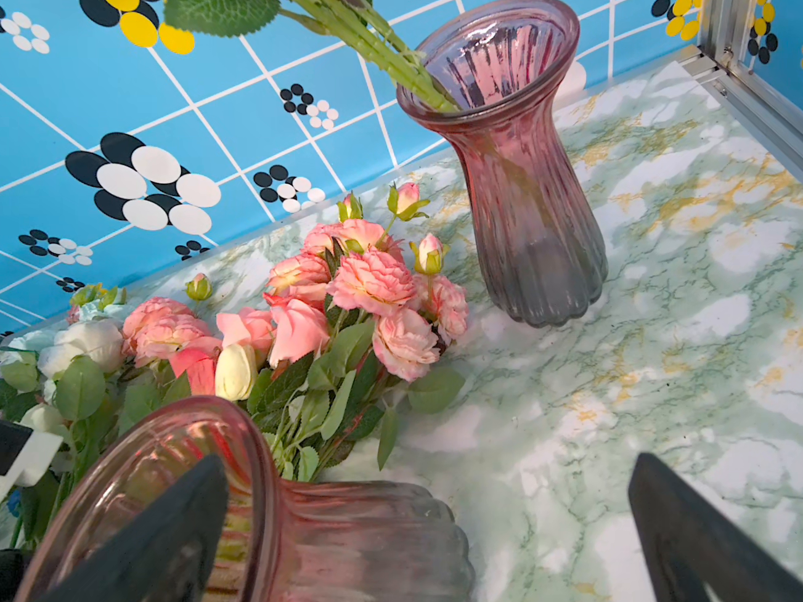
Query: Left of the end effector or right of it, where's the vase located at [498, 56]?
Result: Looks like right.
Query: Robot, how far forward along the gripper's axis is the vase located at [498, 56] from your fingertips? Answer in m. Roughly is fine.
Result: Around 0.20 metres to go.
